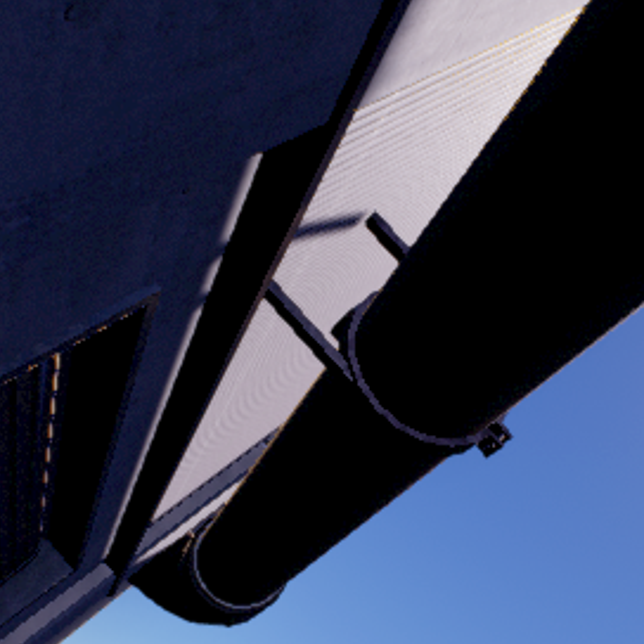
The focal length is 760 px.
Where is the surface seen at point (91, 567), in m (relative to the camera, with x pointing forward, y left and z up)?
(8.17, 2.52, -2.72)

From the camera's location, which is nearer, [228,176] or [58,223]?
[58,223]

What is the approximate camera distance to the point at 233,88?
7.48 ft

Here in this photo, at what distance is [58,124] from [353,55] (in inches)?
45.9

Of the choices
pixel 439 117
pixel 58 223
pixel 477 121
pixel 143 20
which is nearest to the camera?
pixel 143 20

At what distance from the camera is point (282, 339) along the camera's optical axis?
6.19 metres

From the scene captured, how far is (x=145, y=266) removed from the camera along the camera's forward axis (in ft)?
10.9

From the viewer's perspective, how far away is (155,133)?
2.17 m

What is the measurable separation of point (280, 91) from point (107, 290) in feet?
3.99

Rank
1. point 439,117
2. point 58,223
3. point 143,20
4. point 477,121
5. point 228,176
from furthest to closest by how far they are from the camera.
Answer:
point 477,121 → point 439,117 → point 228,176 → point 58,223 → point 143,20

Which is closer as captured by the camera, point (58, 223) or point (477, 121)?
point (58, 223)

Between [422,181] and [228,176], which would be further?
[422,181]

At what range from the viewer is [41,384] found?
4288mm

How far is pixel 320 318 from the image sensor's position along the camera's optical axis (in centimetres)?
657

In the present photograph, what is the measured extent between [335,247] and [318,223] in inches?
25.7

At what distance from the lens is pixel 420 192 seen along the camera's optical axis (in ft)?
18.5

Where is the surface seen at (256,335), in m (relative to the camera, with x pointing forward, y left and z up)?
(5.49, 0.46, -0.12)

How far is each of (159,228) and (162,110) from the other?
3.50ft

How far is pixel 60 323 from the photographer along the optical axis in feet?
10.3

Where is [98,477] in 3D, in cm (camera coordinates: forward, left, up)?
(532, 157, -111)

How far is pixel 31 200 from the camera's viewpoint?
200cm

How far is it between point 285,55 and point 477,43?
4.55ft

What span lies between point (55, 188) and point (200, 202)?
120cm
